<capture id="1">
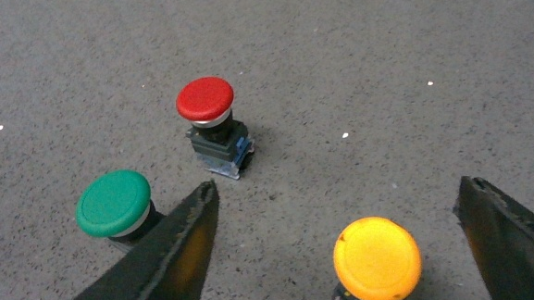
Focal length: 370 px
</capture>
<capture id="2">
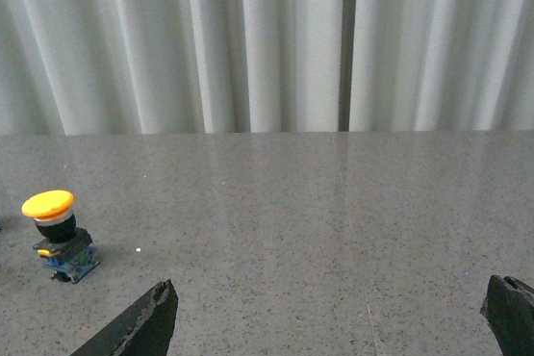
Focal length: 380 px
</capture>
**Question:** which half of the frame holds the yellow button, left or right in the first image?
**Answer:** Right

